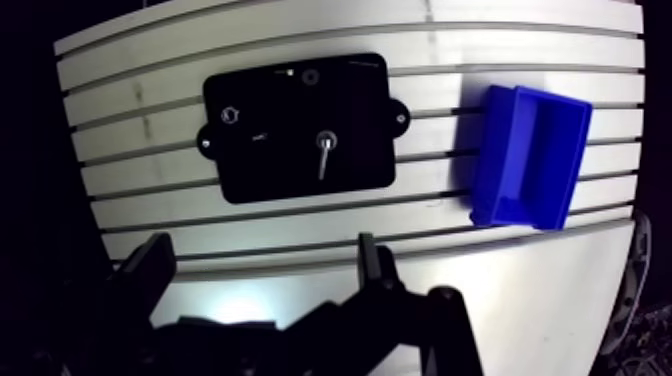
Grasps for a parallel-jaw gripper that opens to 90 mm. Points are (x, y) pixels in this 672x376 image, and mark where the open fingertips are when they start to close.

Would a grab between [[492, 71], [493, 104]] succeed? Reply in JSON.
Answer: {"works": false, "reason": "finger_hits_object"}

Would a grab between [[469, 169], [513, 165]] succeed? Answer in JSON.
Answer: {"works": true}

